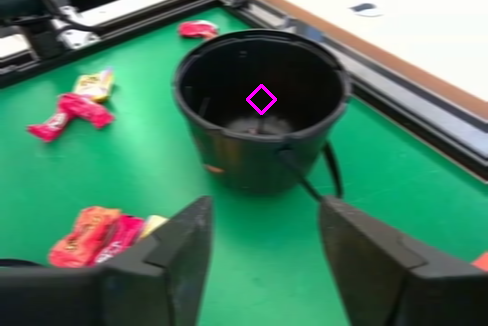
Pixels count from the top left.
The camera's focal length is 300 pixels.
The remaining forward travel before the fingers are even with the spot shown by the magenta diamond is 32 cm.
